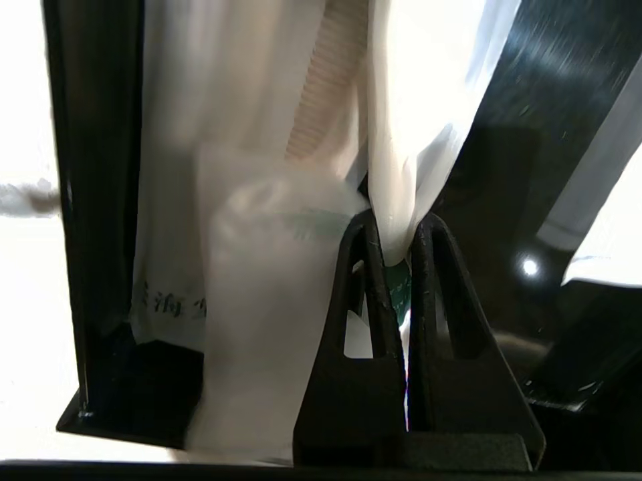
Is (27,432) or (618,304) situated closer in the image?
(618,304)

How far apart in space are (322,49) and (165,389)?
0.401ft

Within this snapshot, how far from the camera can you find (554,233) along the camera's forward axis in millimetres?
145

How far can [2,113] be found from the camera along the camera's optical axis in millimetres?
135

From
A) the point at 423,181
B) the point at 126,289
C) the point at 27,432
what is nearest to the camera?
the point at 423,181

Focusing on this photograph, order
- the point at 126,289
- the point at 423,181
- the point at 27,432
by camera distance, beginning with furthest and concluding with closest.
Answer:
the point at 27,432 > the point at 126,289 > the point at 423,181

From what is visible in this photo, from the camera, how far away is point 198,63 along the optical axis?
0.415 feet

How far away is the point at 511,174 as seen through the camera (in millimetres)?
137

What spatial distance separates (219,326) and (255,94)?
0.235ft

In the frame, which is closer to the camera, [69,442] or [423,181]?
[423,181]

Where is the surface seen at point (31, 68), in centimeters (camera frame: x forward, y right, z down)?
(12.9, -8.0, -4.8)

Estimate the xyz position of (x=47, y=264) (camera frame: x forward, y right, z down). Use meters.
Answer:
(0.163, -0.097, 0.008)

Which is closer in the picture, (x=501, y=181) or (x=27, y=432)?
(x=501, y=181)

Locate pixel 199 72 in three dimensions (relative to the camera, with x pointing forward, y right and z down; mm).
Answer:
(128, -34, -48)

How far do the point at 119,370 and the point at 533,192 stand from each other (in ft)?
0.50

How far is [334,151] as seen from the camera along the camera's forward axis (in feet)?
0.43

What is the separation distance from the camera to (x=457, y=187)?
0.462 ft

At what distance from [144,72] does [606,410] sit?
0.705 ft

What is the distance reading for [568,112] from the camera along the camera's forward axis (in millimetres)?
125

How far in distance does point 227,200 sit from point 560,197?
10.8 cm

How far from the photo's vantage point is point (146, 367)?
6.20 inches

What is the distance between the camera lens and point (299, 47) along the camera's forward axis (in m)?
0.12

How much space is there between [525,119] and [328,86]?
0.06m
